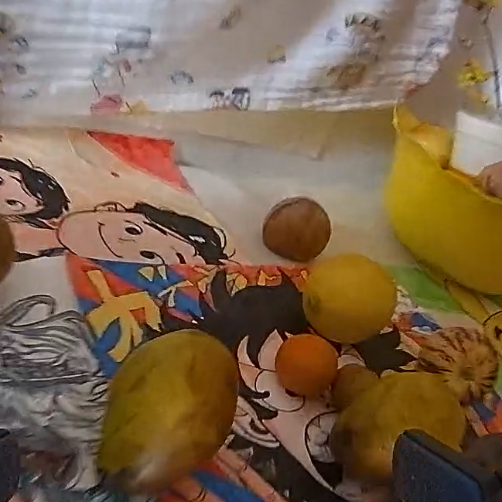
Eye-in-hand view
<question>is the lemon @ x=347, y=294 more than 12 centimetres across
[A] Yes
[B] No</question>
<answer>B</answer>
<question>Which way must the yellow bowl @ x=485, y=241 move to reach the lemon @ x=347, y=294, left or right?
[A] left
[B] right</question>
<answer>A</answer>
